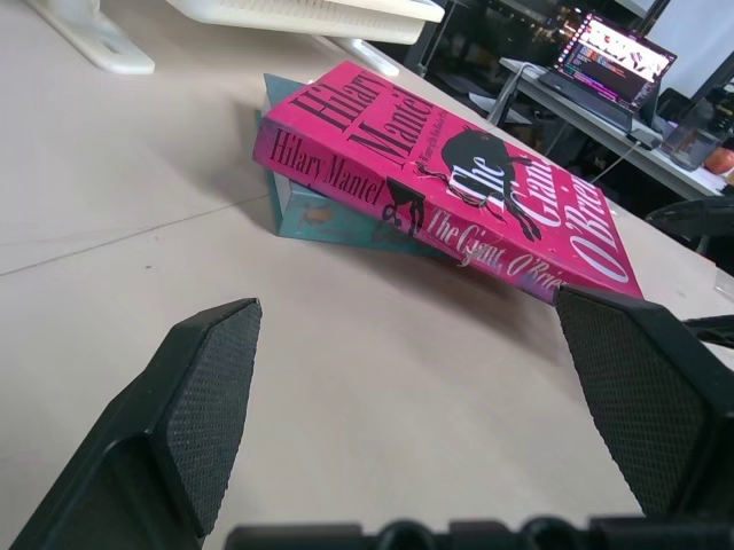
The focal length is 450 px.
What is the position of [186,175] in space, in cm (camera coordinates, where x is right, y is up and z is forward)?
(-10.9, 6.2, 27.1)

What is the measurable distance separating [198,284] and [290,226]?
0.07m

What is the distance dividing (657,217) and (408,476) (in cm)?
27.5

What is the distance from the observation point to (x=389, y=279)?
276mm

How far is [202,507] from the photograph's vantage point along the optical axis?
2.76 inches

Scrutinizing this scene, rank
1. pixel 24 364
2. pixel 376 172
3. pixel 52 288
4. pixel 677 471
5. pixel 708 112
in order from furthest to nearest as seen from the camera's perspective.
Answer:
1. pixel 708 112
2. pixel 376 172
3. pixel 52 288
4. pixel 24 364
5. pixel 677 471

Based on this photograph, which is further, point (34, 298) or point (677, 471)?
point (34, 298)

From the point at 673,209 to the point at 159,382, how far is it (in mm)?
356

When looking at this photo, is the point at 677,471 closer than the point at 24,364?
Yes

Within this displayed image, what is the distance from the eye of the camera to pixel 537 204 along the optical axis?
11.39 inches

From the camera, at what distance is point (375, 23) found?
0.46 metres

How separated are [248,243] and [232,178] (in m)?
0.06

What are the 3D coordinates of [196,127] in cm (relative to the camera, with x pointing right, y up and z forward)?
(-12.1, 10.7, 31.8)

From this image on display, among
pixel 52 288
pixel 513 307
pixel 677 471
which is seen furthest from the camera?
pixel 513 307

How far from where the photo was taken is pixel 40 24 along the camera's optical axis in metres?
0.34

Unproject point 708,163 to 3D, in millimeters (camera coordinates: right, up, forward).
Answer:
(985, 333, 1290)

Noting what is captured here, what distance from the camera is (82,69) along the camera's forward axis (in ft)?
1.04

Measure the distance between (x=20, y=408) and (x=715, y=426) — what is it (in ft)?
0.59

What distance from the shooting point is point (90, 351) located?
16.6cm

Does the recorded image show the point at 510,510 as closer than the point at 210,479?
No

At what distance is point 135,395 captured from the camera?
0.210 ft

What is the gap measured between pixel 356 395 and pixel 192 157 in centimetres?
19.0

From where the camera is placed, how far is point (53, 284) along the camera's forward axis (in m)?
0.18
